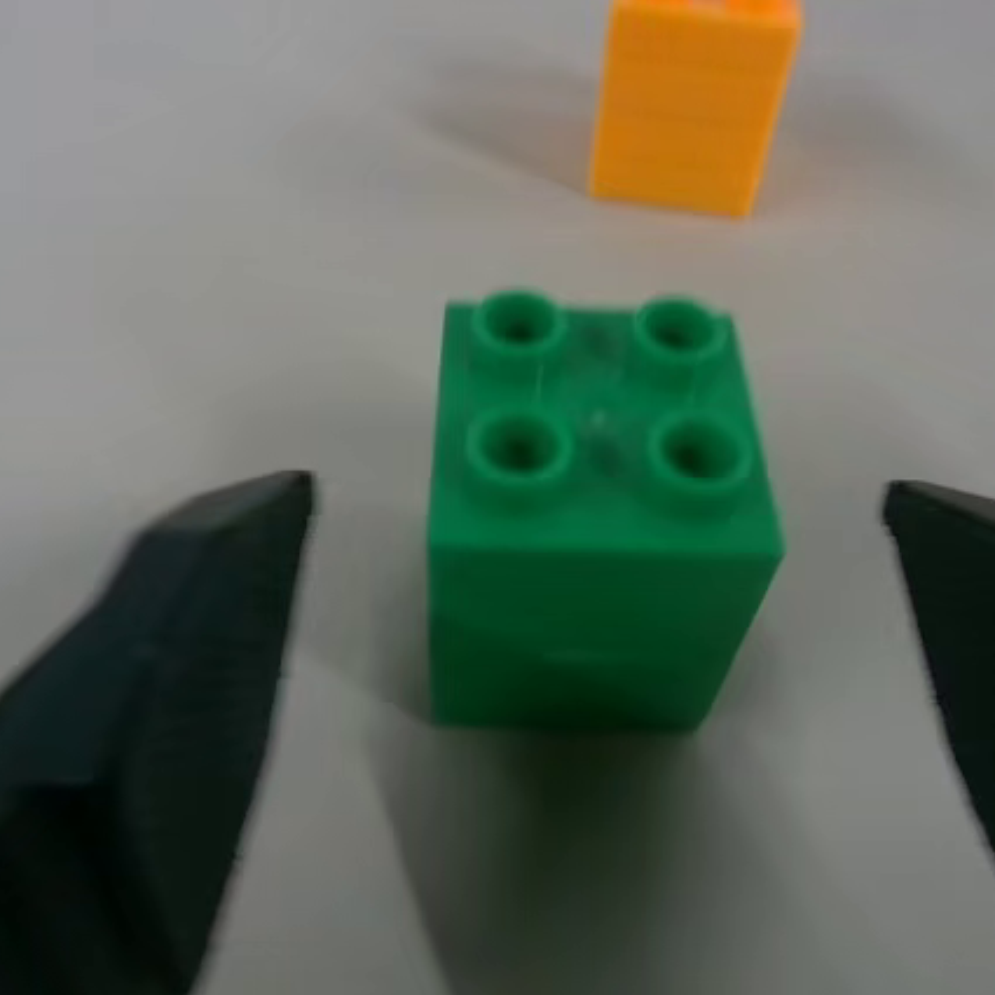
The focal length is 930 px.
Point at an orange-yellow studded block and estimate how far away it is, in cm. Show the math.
Position in the image: (694, 64)
Edge pixels: (605, 49), (788, 76)
Size in the image = √((788 - 605)² + (76 - 49)²) = 185 px
True size ≈ 3.3 cm
Distance from the camera = focal length × true size / size in the image = 930 × 3.3 / 185 = 16.6 cm
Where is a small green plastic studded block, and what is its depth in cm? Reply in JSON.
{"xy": [605, 513], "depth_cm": 8.7}
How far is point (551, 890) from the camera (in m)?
0.097
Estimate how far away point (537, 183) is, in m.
0.182
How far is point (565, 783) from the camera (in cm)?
10.5
